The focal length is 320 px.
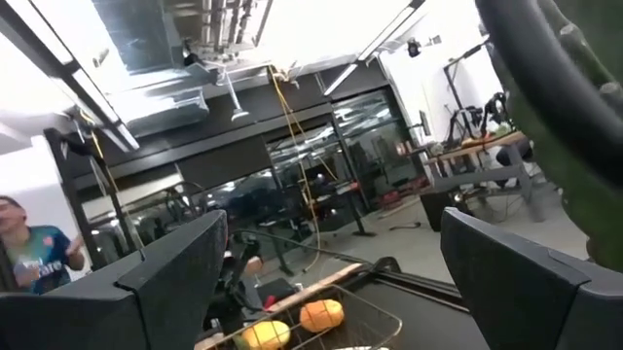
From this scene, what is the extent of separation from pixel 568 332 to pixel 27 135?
14.948ft

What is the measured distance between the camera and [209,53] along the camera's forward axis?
3566 millimetres

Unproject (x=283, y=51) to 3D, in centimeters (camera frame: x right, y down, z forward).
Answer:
(-34.1, -159.6, 416.3)

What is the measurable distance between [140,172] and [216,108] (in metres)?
1.400

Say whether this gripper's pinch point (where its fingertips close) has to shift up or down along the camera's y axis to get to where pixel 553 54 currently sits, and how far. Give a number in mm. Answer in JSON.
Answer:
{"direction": "up", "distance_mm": 72}

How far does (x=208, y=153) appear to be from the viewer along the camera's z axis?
4.589 metres

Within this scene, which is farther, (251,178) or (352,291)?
(251,178)

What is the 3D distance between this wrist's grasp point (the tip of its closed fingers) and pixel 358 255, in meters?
3.923

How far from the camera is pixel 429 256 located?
2.984 m

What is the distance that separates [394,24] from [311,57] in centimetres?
122.2

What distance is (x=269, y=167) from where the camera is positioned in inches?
187.85

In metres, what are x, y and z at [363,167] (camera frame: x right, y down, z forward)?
(0.881, -0.076, 5.204)

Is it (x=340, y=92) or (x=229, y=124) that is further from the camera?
(x=340, y=92)

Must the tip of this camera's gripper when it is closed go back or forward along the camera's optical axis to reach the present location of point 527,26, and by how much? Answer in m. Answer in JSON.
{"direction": "forward", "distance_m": 0.037}

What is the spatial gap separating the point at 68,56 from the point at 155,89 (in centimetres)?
151.2

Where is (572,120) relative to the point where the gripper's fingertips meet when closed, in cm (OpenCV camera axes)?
(10.9, -4.2, 3.3)

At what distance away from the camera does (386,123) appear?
17.972ft

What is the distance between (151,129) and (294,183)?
7.068 feet

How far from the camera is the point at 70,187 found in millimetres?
1734

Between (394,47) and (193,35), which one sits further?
(394,47)

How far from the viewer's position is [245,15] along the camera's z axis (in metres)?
3.221

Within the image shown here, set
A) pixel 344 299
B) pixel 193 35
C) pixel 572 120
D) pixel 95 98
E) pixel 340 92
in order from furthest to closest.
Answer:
pixel 340 92
pixel 193 35
pixel 95 98
pixel 344 299
pixel 572 120

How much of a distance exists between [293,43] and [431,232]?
2.901 meters

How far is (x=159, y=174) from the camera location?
4.352 m

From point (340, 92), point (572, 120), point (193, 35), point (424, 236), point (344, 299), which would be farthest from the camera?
point (340, 92)

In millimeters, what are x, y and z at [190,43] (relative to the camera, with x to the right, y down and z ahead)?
(-1248, -1351, 3298)

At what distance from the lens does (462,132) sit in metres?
3.880
